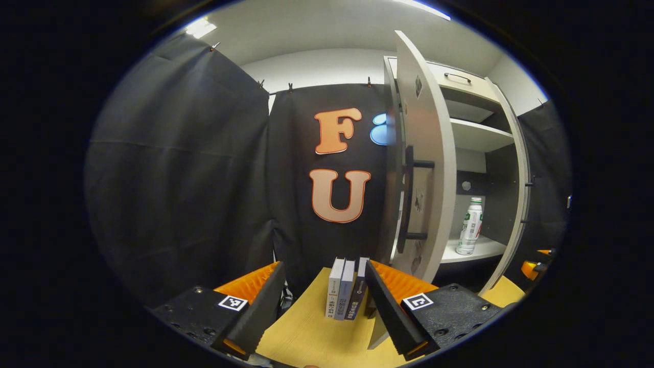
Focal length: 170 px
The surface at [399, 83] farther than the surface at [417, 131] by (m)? Roughly 0.11 m
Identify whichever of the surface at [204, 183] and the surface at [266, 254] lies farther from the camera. The surface at [266, 254]
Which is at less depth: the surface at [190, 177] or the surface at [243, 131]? The surface at [190, 177]
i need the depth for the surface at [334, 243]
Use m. Roughly 0.86 m
